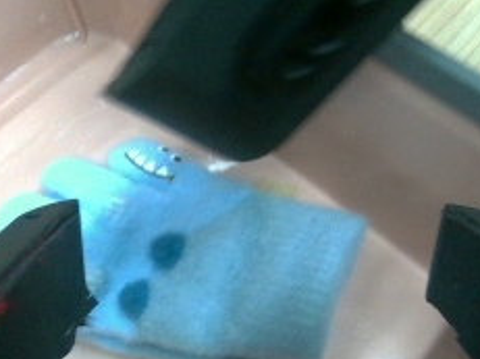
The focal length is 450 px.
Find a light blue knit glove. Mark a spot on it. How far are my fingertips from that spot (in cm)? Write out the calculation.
Where the fingertips would meet: pixel (254, 244), depth ≈ 11.4 cm
Light blue knit glove: pixel (223, 266), depth ≈ 15.4 cm
Ahead = object depth - fingertip depth = 15.4 - 11.4 = 4.0 cm
Right of the fingertips ≈ -0.7 cm
Down from the fingertips ≈ 1.0 cm
Straight-line distance = √(ahead² + right² + down²) = √(4.0² + (-0.7)² + 1.0²) = 4.2 cm
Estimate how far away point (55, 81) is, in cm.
22.4
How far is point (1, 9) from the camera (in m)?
0.20
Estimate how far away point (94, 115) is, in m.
0.21
